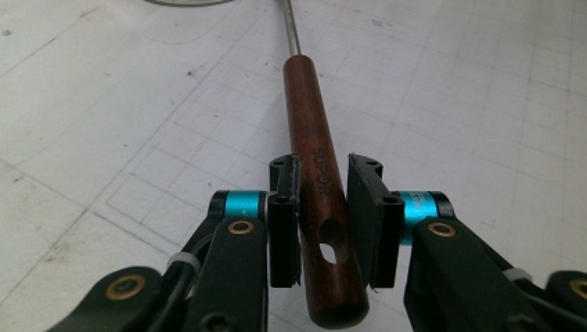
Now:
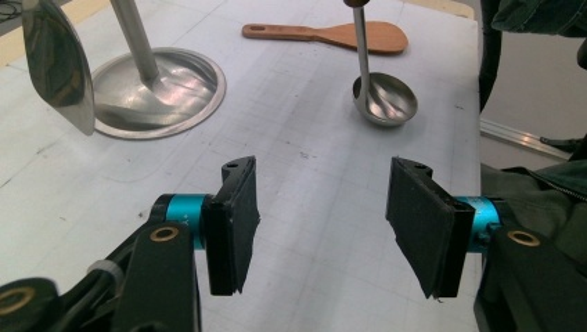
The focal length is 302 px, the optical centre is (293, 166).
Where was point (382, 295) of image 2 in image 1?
[484, 166]
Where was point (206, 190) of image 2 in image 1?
[262, 53]
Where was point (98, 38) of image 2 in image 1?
out of view
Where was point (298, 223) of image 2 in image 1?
[372, 88]
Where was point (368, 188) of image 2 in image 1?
[460, 57]
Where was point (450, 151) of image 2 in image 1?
[571, 21]
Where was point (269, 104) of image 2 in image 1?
out of view
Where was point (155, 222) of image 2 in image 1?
on the gripper
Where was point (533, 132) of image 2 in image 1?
out of view
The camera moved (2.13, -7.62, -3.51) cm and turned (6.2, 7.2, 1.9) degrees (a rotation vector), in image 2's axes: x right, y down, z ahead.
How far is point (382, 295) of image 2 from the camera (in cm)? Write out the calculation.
In image 1: (484, 166)
Lens distortion: small
With the camera's turn undone = (484, 166) rotated by (-6.2, -7.2, -1.9) degrees = (436, 192)
Parallax in y = 192 − 295 = -103 px
Pixels from centre = 192 − 166 = 26 px
Depth = (focal length × move down − pixels from centre × move ahead) / parallax = (302 × (-7.62) − 26 × (-3.51)) / (-103) = (-2301.24 − (-91.26)) / (-103) = -2209.98 / (-103) = 21.5 cm
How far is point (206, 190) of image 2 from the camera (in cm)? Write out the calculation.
In image 1: (262, 53)
Lens distortion: small
With the camera's turn undone = (262, 53) rotated by (-6.2, -7.2, -1.9) degrees = (221, 89)
Parallax in y = 89 − 190 = -101 px
Pixels from centre = 89 − 166 = -77 px
Depth = (focal length × move down − pixels from centre × move ahead) / parallax = (302 × (-7.62) − (-77) × (-3.51)) / (-101) = (-2301.24 − 270.27) / (-101) = -2571.51 / (-101) = 25.5 cm
